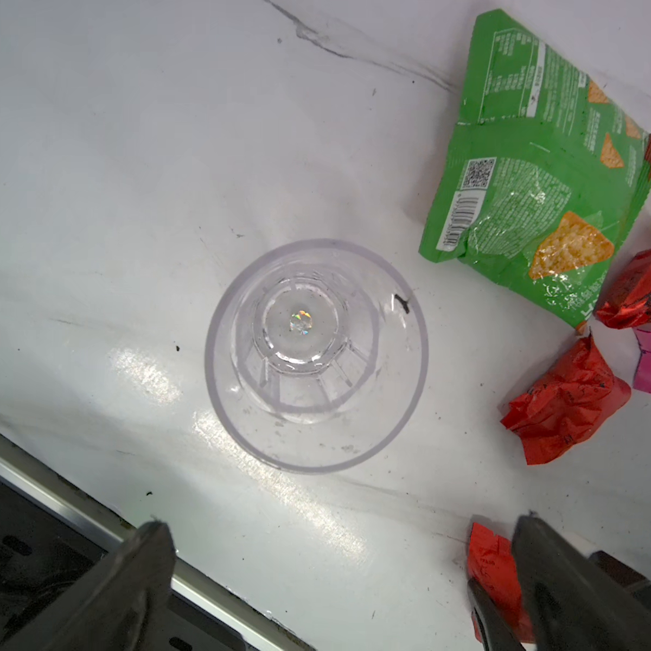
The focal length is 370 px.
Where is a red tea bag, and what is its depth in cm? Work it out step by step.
Location: (575, 396)
Edge pixels: (523, 444), (608, 366)
Size in pixels = √((608 − 523)² + (444 − 366)²) = 115 px
True size ≈ 7.4 cm
Distance = focal length × true size / size in pixels = 370 × 7.4 / 115 = 23.8 cm
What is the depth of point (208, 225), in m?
0.200
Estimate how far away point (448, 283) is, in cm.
23.5
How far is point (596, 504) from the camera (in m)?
0.293
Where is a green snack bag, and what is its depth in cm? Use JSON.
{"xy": [550, 168], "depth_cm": 18.7}
